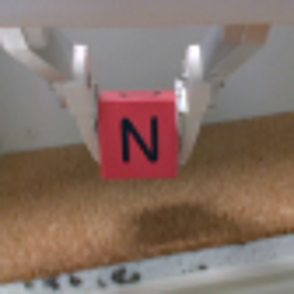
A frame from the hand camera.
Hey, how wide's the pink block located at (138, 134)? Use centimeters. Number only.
3.5
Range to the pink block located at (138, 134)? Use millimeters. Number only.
168
